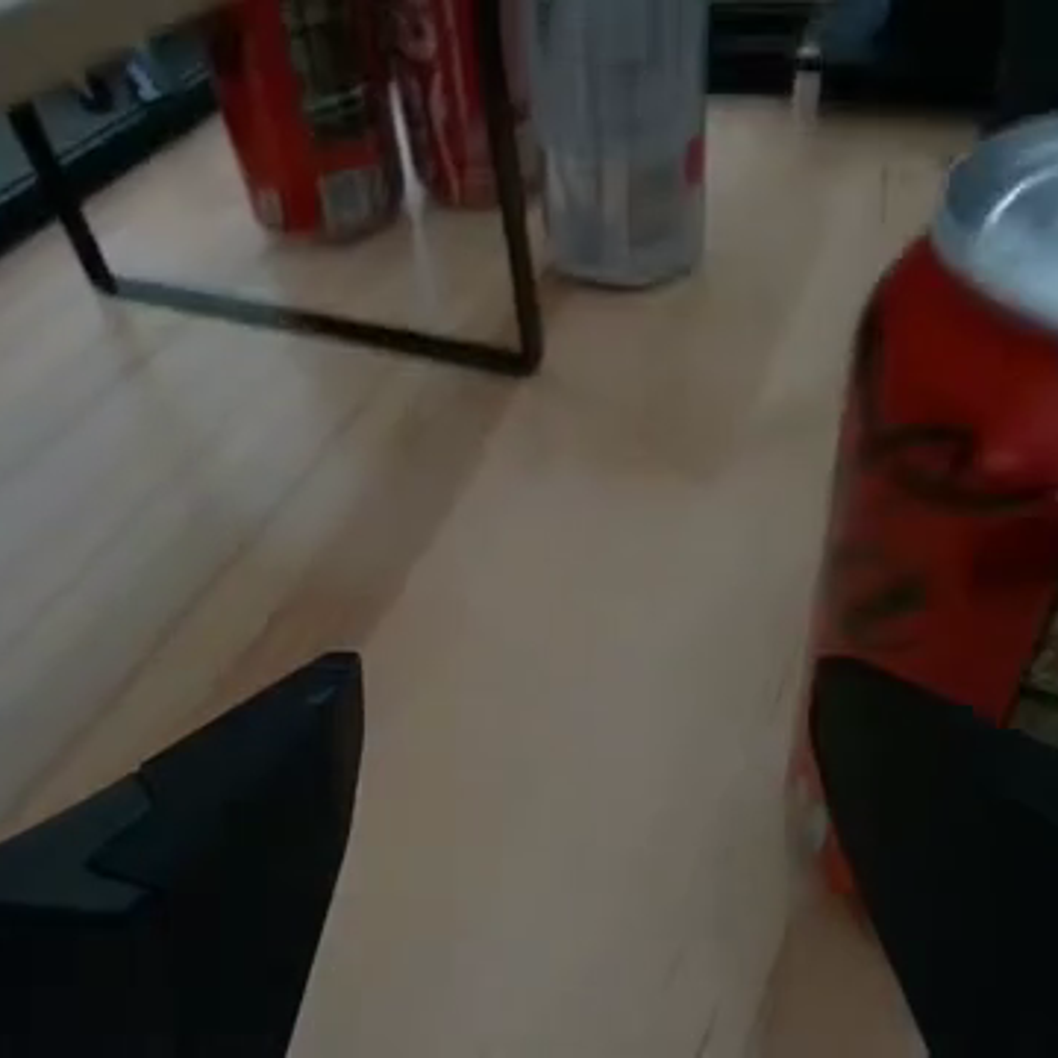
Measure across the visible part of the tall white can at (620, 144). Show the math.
True size ≈ 5.1 cm
Edges: (545, 144), (703, 144)
Size in the image = 703 - 545 = 158 px
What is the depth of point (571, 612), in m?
0.228
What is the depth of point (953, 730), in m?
0.084
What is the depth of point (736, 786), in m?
0.190
